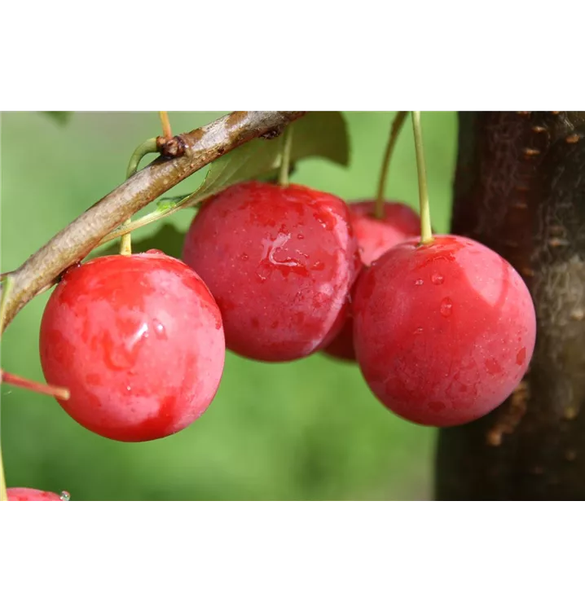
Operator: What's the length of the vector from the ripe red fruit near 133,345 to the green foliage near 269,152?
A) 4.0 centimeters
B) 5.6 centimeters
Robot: B)
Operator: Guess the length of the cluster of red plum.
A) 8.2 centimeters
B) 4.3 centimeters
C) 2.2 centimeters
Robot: A)
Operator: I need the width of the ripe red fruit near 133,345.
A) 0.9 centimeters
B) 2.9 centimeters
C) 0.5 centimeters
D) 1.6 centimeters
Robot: B)
